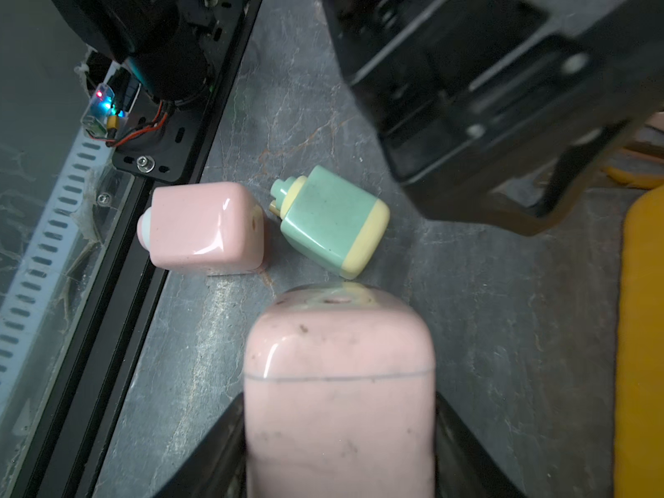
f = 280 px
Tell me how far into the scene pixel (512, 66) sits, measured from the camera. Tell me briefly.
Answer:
Pixel (512, 66) sits about 2.6 in away.
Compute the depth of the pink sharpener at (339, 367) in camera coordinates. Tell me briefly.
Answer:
It's 2.8 in away.
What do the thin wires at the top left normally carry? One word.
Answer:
Electricity
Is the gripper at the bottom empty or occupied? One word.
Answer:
Occupied
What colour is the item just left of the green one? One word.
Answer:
Pink
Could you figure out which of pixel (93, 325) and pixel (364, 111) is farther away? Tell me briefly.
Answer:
My answer is pixel (93, 325).
